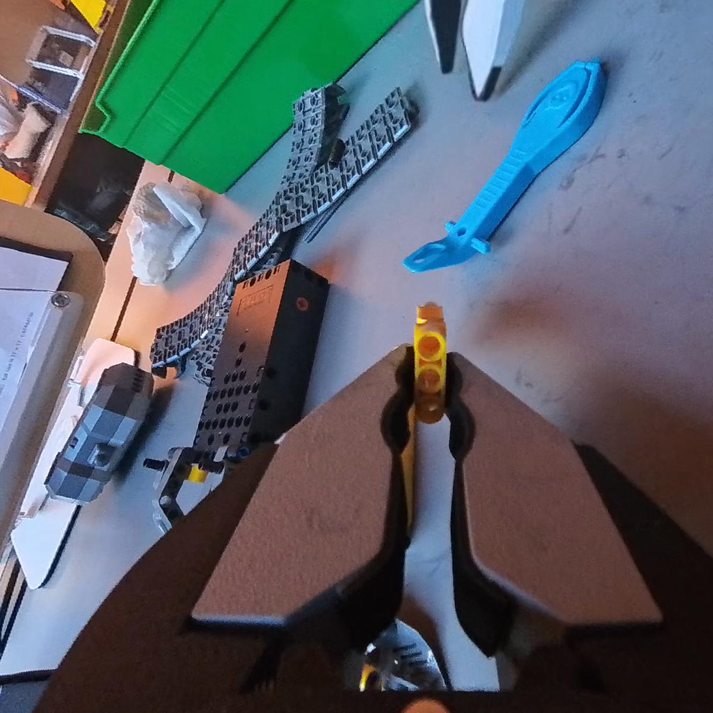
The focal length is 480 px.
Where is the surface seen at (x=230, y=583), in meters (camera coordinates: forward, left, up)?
(0.070, 0.017, -0.033)

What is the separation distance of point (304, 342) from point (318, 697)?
0.205 m

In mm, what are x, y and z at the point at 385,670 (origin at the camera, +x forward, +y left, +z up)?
(139, -10, -97)

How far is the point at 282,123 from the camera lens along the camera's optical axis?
0.388 metres

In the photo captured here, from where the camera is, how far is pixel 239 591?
6.9cm

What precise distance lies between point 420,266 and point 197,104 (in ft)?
0.899

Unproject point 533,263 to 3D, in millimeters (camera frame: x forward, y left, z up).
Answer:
(164, -64, 33)

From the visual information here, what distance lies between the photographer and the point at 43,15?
1.870 m

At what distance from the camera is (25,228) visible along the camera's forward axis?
1.429ft

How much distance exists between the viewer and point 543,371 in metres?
0.145

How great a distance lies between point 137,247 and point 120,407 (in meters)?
0.178

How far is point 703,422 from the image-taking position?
105 mm

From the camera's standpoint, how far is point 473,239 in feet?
0.588

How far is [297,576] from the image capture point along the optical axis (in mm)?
69

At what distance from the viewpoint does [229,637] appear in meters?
0.063

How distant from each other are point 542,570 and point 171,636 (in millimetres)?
52
